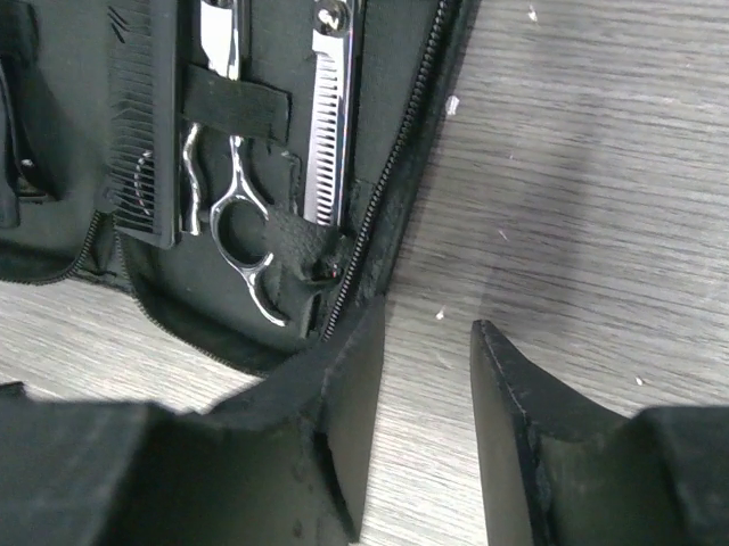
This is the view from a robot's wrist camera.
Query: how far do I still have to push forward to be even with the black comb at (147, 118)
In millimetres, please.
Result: Roughly 49mm
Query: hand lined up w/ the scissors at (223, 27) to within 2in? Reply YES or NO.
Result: NO
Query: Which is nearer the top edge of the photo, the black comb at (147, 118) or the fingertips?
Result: The black comb at (147, 118)
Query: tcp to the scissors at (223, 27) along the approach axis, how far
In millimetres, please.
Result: Roughly 59mm
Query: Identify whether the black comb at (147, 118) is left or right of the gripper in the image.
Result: Left
